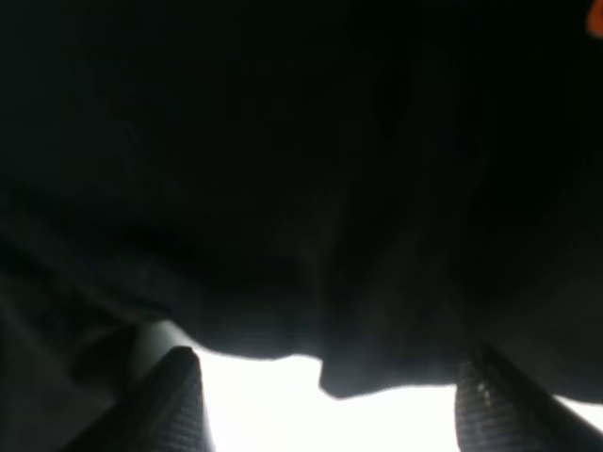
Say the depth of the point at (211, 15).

I'd estimate 122 mm.

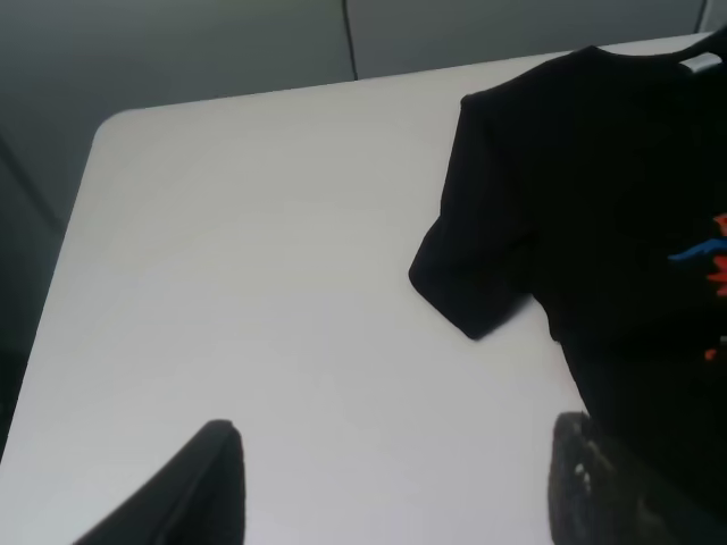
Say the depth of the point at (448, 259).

I'd estimate 497 mm.

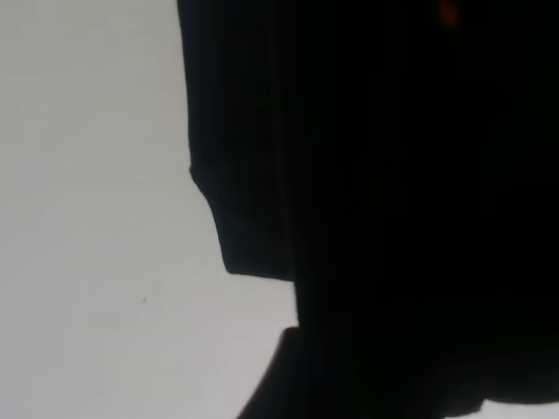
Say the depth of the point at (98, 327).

I'd estimate 324 mm.

